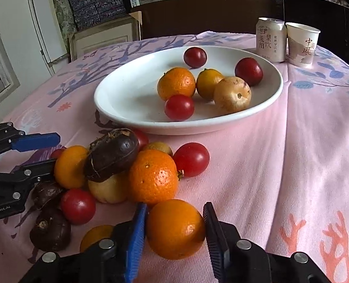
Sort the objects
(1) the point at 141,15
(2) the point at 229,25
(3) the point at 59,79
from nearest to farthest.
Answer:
(3) the point at 59,79, (2) the point at 229,25, (1) the point at 141,15

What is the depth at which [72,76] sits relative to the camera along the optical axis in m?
0.478

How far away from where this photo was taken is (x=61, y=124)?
0.282m

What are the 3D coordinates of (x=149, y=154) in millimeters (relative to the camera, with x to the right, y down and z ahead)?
(-16, 9, 131)

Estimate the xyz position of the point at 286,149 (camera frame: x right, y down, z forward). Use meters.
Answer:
(0.108, 0.006, 0.168)

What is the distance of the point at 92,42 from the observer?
1.234m

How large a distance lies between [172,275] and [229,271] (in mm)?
60

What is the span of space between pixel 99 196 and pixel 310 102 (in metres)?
0.275

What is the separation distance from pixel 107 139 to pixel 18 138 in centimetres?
13.9

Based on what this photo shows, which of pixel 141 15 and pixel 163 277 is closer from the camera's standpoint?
pixel 163 277

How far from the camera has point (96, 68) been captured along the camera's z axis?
474 millimetres

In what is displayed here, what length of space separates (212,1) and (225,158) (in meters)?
1.129

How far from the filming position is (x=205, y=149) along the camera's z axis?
160 millimetres

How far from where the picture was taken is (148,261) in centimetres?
11.5

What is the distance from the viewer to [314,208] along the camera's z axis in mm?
117

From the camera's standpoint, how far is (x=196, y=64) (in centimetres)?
31.9

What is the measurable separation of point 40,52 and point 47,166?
59.27 inches

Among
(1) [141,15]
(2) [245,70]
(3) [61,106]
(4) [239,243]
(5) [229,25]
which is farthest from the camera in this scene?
(1) [141,15]

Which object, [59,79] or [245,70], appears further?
[59,79]

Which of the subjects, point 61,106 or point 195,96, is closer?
point 195,96

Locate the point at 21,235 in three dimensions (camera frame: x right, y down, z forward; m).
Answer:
(-0.161, 0.093, 0.139)

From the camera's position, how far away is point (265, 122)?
0.666 ft

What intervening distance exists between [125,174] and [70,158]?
5.2 cm
